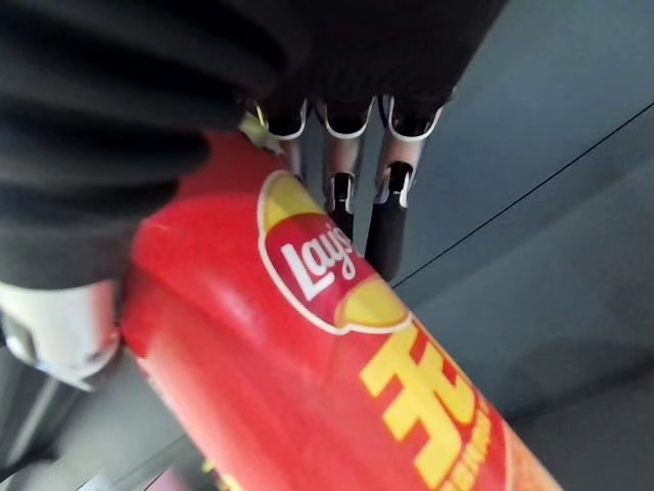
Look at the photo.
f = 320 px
Operator: Point 344,408 vs point 92,99: is the first one nearer the camera?
Robot: no
Operator: Point 242,244 vs point 543,341: is the first one nearer the camera?
Robot: yes
Operator: Check whether the distance from the camera to point 277,322 is below 4cm.
Robot: no
Operator: How much distance lies between point 277,322 and point 92,99, point to point? Use cm. Reply in plain English.
Robot: 5.2cm
